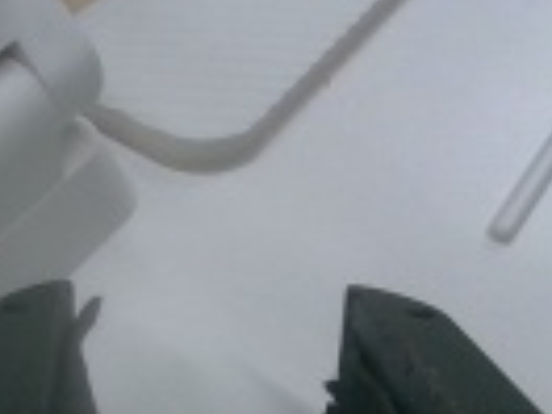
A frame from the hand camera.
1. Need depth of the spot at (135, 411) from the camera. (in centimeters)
approx. 11.3 cm
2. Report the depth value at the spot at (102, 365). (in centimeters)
approx. 11.7 cm
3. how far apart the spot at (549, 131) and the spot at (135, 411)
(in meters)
approx. 0.087 m
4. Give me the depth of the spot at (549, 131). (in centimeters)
approx. 16.1 cm
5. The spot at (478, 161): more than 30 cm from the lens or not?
no
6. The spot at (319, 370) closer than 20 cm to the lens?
yes
